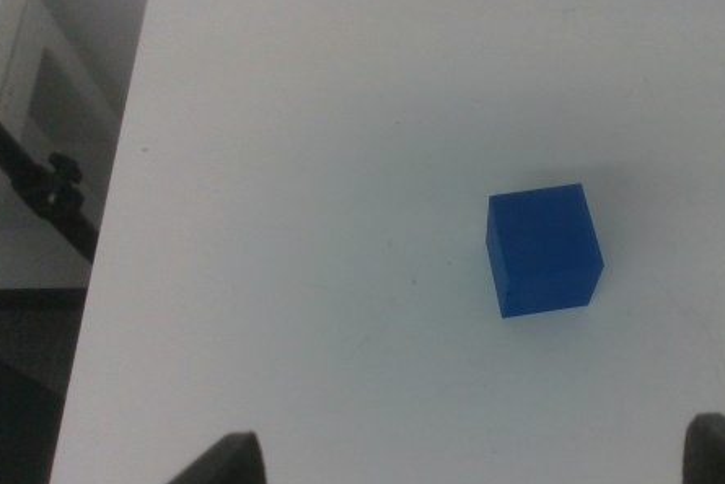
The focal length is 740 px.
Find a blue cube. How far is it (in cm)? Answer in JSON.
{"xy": [544, 251], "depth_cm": 36.4}
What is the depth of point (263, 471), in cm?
11.4
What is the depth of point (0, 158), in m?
0.473
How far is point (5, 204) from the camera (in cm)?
52.3
